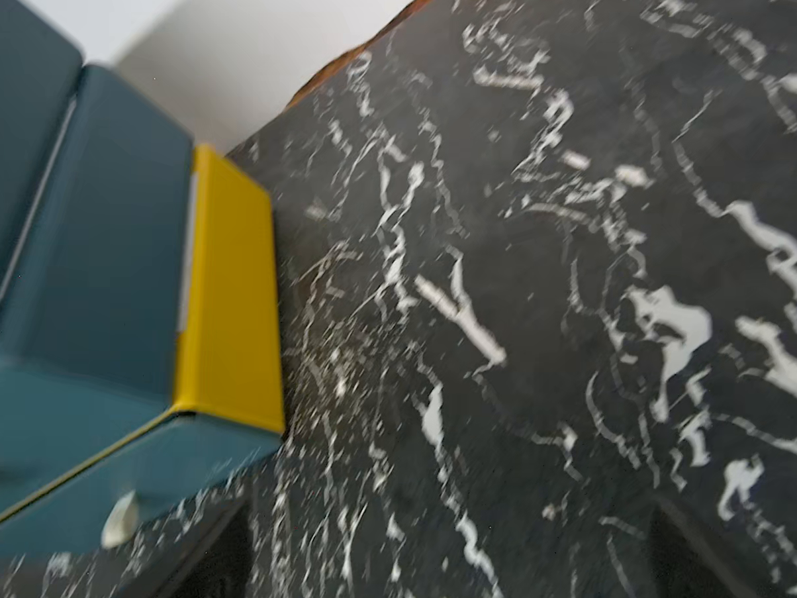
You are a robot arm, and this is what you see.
[request] How far apart sideways are the gripper tips and the small metal drawer handle at (123,518), and in what direction (mm)? Number only. Count right as positive.
[reply] -188
[request] By how much should the gripper move forward to bring its tips level with the small metal drawer handle at (123,518) (mm)? Number only.
[reply] 103
